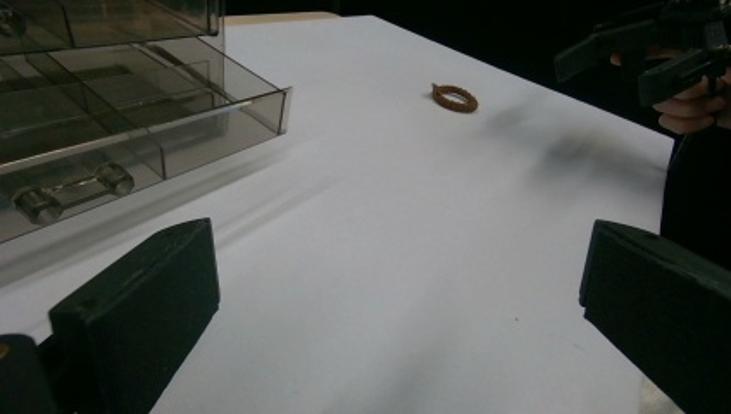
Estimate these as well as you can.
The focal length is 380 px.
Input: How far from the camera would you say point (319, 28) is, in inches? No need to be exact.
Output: 21 inches
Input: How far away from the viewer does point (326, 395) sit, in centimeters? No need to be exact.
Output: 15 centimeters
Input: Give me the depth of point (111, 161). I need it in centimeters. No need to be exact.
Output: 15 centimeters
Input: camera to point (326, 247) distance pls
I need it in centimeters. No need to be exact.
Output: 21 centimeters
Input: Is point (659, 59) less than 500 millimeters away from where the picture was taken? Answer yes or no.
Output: yes
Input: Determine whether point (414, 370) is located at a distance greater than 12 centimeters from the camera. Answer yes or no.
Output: yes
